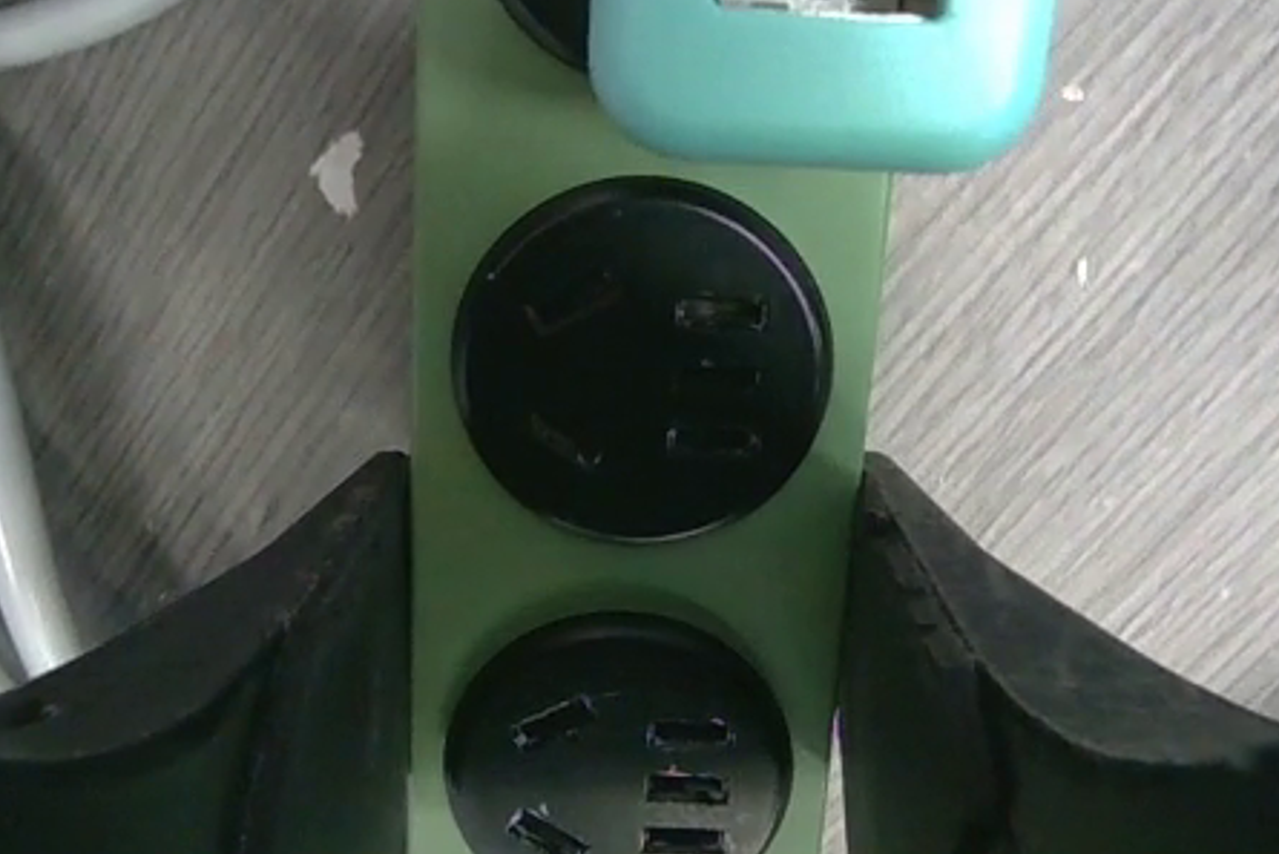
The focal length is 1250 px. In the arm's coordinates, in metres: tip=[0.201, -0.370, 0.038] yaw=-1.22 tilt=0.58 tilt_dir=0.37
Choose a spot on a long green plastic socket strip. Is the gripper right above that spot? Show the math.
Long green plastic socket strip: at (524, 142)
Where the gripper would land: (617, 478)
Offset right in the picture: about -0.008 m
Offset up in the picture: about 0.045 m
Picture right, in the arm's axes = (cos(yaw), sin(yaw)) = (cos(-1.22), sin(-1.22)) = (0.344, -0.939)
Picture up, in the arm's axes = (-sin(yaw), cos(yaw)) = (0.939, 0.344)
Move = offset right * picture right + offset up * picture up = -0.008 * (0.344, -0.939) + 0.045 * (0.939, 0.344) = (0.040, 0.023) m
New position = tip + move = (0.201, -0.370) + (0.040, 0.023) = (0.241, -0.347) m
Distance to move = sqrt(0.040^2 + 0.023^2) = 0.046 m
Lined up (within 0.02 m)? 0.046 >= 0.02, so no
